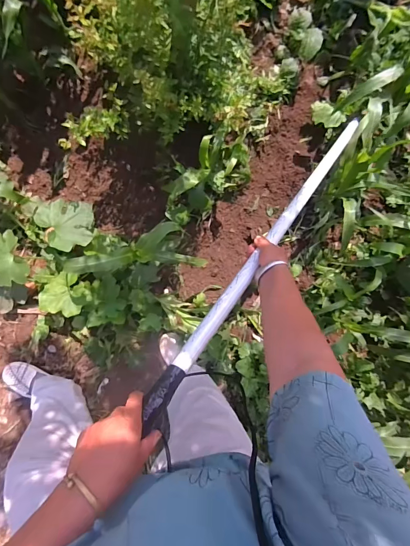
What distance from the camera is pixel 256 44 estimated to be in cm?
118.7

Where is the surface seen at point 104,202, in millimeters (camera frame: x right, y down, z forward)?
(-344, -242, 1093)

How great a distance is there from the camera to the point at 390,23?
3.278 ft

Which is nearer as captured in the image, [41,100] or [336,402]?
[336,402]

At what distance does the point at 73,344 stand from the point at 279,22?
4.465 ft

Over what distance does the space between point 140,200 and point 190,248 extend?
24.2 cm

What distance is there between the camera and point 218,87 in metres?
0.812

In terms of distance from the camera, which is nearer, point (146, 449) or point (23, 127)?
point (146, 449)

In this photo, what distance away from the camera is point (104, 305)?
99.0 cm

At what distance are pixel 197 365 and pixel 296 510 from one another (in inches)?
34.97

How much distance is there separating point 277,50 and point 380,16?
0.324 meters

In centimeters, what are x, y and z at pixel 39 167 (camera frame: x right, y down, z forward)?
(-57.5, -36.7, 111.3)

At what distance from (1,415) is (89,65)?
118.3cm

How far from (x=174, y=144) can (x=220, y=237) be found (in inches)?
14.71

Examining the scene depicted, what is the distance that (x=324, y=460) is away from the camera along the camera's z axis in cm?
23.1

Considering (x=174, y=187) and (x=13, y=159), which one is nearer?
(x=174, y=187)

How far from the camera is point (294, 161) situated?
119.8 cm

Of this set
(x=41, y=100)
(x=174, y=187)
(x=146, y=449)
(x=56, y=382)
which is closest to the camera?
(x=146, y=449)

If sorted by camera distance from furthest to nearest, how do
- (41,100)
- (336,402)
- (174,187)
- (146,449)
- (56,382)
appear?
(41,100)
(56,382)
(174,187)
(146,449)
(336,402)

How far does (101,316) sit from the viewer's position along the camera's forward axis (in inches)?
38.65

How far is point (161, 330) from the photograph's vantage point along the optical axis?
1.117 meters

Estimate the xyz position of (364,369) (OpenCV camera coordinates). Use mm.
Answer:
(529, 321, 1063)

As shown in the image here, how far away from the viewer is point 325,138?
1.200 meters
